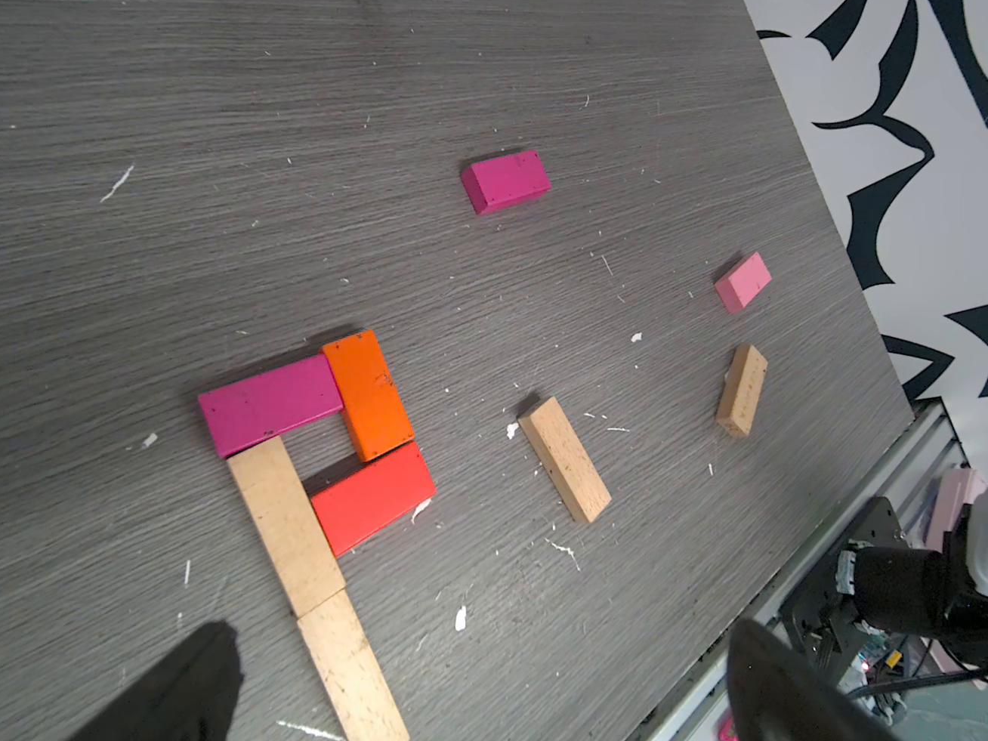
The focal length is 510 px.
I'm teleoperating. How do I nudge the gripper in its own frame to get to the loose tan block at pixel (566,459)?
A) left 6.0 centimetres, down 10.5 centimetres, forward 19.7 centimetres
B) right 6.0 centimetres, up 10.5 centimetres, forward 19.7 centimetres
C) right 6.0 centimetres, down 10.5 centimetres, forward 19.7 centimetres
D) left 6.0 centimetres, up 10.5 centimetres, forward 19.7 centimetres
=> C) right 6.0 centimetres, down 10.5 centimetres, forward 19.7 centimetres
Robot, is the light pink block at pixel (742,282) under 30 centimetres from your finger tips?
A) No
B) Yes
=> A) No
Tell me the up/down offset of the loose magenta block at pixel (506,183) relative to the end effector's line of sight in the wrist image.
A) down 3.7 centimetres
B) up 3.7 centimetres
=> B) up 3.7 centimetres
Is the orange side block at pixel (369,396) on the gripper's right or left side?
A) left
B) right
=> A) left
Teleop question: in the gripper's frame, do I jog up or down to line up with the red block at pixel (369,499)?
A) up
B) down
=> B) down
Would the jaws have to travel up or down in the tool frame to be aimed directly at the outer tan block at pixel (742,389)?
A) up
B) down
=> B) down
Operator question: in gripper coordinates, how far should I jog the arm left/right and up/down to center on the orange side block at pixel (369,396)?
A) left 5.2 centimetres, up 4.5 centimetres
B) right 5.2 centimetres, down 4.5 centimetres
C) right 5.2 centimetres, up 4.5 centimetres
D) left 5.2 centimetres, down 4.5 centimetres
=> D) left 5.2 centimetres, down 4.5 centimetres
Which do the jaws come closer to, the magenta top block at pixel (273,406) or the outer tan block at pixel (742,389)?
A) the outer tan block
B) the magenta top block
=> B) the magenta top block
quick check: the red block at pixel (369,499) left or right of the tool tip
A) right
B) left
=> B) left
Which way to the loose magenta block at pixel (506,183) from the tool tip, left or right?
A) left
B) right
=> B) right
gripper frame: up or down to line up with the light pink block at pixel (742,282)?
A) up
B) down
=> B) down
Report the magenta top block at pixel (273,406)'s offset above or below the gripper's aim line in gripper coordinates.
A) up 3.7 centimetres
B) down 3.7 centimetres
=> B) down 3.7 centimetres
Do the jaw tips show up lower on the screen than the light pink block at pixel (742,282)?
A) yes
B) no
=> A) yes
